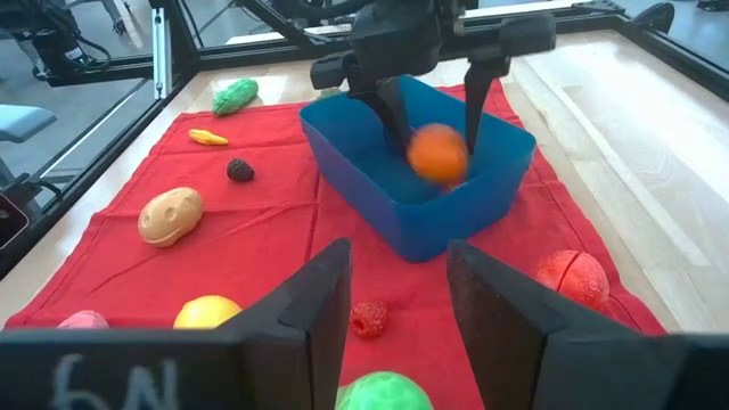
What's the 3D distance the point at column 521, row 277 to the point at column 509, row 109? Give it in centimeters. 41.0 centimeters.
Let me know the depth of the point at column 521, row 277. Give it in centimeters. 8.2 centimeters.
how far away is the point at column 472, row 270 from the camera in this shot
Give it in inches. 3.4 inches.
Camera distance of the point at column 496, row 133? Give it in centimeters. 31.3 centimeters.
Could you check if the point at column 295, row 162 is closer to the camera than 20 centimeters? No.
